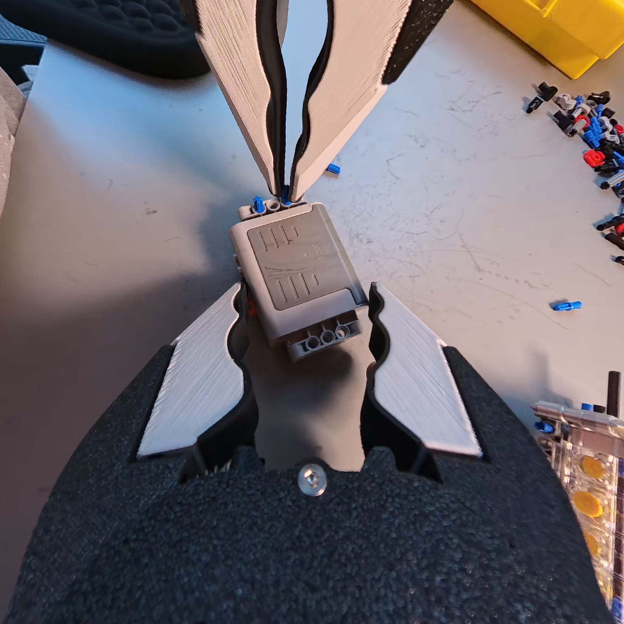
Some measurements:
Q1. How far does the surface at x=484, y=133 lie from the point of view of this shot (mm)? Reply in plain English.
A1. The estimated depth of the surface at x=484, y=133 from the camera is 215 millimetres.

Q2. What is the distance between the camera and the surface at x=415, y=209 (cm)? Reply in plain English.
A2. The range from the camera to the surface at x=415, y=209 is 18.9 centimetres.

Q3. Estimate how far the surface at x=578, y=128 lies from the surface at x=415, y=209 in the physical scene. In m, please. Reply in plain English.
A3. The direct distance between the surface at x=415, y=209 and the surface at x=578, y=128 works out to 0.170 metres.

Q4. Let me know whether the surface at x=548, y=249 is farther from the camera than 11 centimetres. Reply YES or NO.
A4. YES.

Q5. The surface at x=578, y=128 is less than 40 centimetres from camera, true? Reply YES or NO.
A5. YES.

